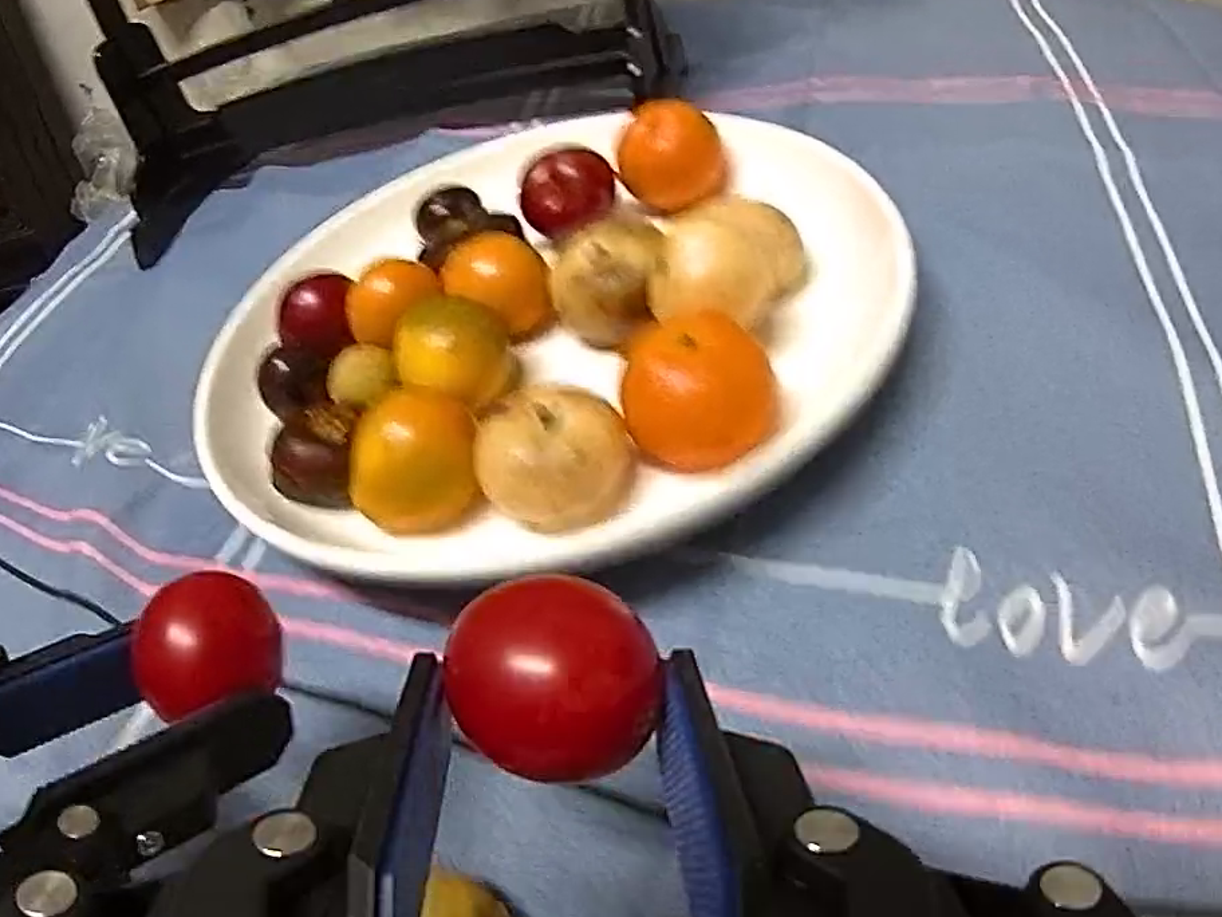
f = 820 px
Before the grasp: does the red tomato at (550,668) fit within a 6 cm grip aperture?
yes
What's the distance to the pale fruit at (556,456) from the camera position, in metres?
I'd estimate 0.209 m.
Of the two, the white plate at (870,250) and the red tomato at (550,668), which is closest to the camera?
The red tomato.
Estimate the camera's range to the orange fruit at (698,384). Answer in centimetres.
Estimated at 21.0 cm.
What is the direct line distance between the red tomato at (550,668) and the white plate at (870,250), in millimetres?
Roughly 205 mm.
